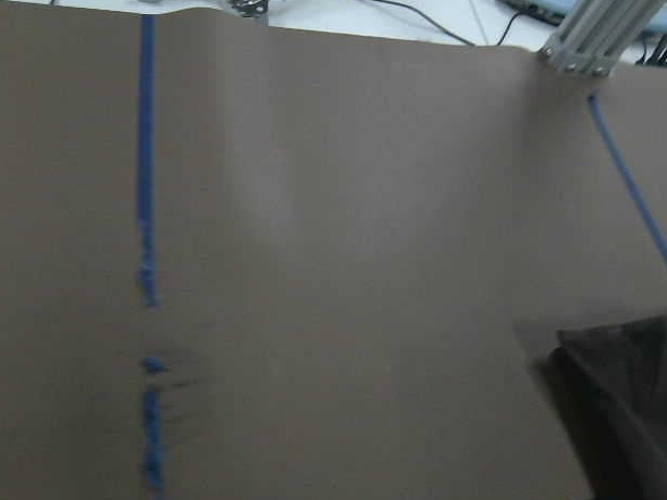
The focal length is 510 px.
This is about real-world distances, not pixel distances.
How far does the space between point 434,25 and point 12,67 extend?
531mm

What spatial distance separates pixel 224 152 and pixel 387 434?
0.220m

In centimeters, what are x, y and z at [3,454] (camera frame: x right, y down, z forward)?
(-15.8, 9.8, 24.1)

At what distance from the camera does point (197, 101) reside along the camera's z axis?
38.1 cm

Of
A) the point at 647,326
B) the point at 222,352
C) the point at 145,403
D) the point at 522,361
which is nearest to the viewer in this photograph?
the point at 145,403

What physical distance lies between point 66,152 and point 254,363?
0.185 meters

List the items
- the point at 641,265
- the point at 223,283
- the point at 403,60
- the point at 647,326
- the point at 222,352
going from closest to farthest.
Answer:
the point at 222,352, the point at 223,283, the point at 647,326, the point at 641,265, the point at 403,60

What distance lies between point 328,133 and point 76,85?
183 millimetres

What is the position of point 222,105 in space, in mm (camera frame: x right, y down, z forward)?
(-84, -109, 385)

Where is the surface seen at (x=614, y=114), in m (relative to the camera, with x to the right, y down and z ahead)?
(0.288, -0.139, 0.517)

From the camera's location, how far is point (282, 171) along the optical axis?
370mm

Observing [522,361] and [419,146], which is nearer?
[522,361]

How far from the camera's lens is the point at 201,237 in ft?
1.071

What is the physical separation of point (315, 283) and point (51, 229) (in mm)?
162

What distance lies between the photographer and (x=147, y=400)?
27.0cm

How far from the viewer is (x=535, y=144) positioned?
1.514ft

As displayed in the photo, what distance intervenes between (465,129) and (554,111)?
0.367 feet

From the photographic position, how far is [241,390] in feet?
0.936

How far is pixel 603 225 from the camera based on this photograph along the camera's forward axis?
17.03 inches

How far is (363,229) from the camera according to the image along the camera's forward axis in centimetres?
36.3

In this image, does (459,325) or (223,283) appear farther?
(459,325)

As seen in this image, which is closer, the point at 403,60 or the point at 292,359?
the point at 292,359

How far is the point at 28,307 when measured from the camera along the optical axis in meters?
0.278
